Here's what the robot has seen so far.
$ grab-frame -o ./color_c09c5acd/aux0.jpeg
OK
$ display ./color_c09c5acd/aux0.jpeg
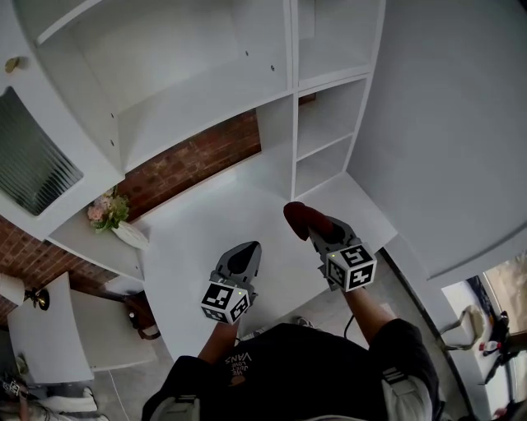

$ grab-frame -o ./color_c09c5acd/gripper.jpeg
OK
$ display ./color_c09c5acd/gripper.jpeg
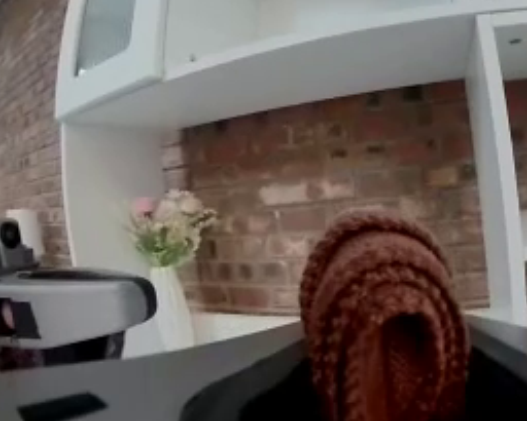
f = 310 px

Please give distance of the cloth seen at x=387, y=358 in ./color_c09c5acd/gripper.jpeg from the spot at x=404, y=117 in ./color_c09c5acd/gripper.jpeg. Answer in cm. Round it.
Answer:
58 centimetres
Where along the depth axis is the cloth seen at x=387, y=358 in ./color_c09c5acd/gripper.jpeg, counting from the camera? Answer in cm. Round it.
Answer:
6 centimetres
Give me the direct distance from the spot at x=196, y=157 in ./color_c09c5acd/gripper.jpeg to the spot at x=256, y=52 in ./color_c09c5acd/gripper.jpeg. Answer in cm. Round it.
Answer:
50 centimetres
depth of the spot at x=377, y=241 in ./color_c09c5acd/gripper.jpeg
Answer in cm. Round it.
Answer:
7 centimetres
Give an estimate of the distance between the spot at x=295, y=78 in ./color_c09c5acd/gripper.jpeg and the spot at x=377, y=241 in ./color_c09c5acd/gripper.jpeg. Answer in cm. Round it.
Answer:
43 centimetres
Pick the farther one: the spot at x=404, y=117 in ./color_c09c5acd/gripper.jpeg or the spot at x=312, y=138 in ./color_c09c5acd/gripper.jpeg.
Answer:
the spot at x=312, y=138 in ./color_c09c5acd/gripper.jpeg
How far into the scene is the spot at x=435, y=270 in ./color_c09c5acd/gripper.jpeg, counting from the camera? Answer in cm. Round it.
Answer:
6 centimetres
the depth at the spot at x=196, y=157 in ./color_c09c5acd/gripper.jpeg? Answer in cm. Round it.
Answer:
83 centimetres
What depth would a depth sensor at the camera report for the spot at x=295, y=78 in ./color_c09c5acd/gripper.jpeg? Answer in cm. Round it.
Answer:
45 centimetres
